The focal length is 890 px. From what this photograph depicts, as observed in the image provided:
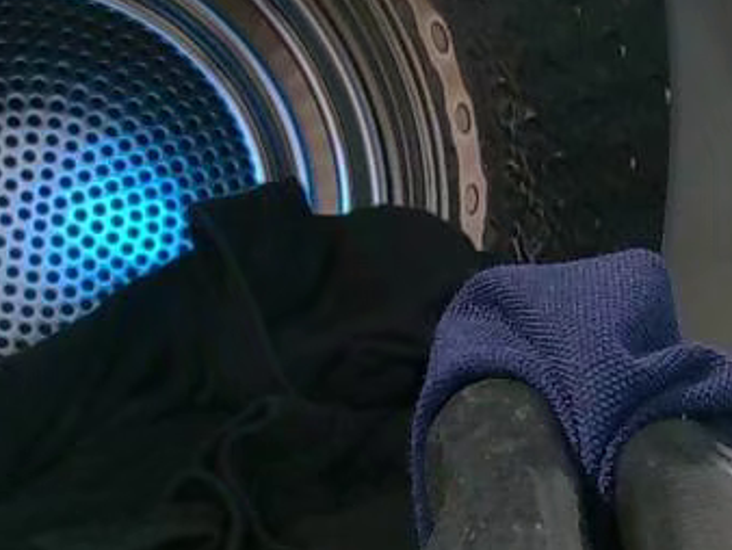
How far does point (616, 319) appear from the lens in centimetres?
8.4

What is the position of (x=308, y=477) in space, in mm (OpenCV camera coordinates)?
(-16, 58, 253)

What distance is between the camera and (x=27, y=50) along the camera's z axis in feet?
2.228

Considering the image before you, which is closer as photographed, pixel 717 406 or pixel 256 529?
pixel 717 406

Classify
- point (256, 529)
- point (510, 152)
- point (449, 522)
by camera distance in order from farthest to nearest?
point (510, 152) → point (256, 529) → point (449, 522)

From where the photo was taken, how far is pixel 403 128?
695 millimetres

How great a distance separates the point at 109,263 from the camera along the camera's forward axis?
2.221ft

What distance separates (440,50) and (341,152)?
0.357ft

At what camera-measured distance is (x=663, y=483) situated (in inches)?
2.63

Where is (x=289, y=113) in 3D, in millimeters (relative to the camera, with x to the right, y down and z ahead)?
(-57, -123, 698)

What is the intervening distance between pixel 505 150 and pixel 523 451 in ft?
1.985

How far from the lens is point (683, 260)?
0.907ft

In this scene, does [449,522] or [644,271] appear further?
[644,271]

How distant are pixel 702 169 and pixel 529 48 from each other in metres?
0.333

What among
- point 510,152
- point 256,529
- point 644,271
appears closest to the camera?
point 644,271

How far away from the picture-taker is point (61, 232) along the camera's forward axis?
0.683 metres

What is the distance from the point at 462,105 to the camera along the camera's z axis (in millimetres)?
678

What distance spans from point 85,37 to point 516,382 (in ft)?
2.177

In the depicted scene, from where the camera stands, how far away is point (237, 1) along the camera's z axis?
678 millimetres

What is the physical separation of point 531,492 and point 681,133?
0.246 meters

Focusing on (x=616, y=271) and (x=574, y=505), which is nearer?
(x=574, y=505)

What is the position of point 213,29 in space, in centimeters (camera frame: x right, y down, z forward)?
(-11.0, -18.1, 68.5)

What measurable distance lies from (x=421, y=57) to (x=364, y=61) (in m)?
0.044
